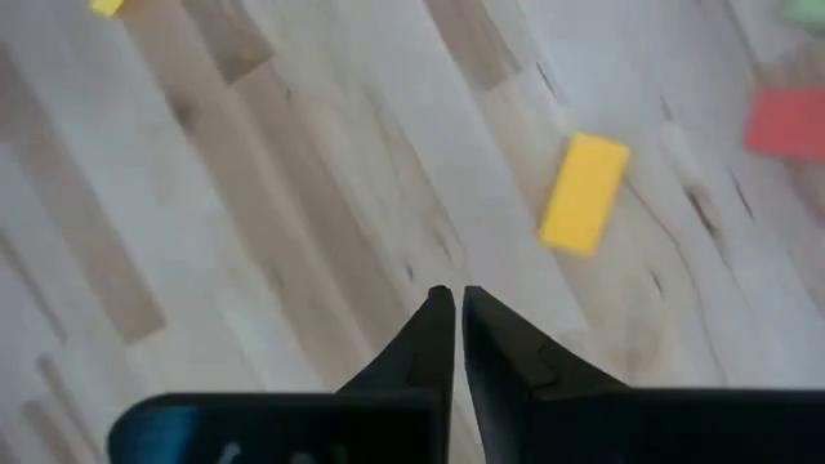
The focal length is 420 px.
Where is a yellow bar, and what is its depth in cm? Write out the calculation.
Pixel: (583, 191)
Opposite edges: (563, 250), (603, 137)
Span in pixels = sqrt((603 - 563)^2 + (250 - 137)^2) = 120 px
Actual span ≈ 6.2 cm
Distance = focal length * actual span / span in pixels = 420 * 6.2 / 120 = 21.7 cm
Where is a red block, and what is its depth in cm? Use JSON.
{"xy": [786, 123], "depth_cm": 20.3}
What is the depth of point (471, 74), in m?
0.228
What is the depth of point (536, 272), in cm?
24.2
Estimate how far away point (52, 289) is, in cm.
31.2
